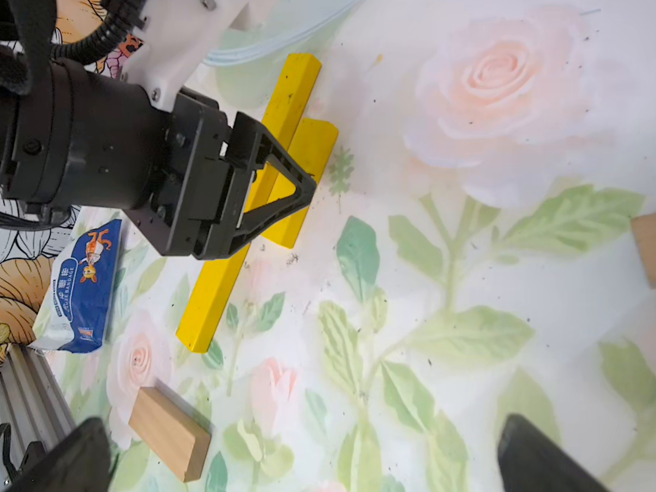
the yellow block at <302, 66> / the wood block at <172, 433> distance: 28.5 centimeters.
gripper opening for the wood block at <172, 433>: 3.8 centimeters.
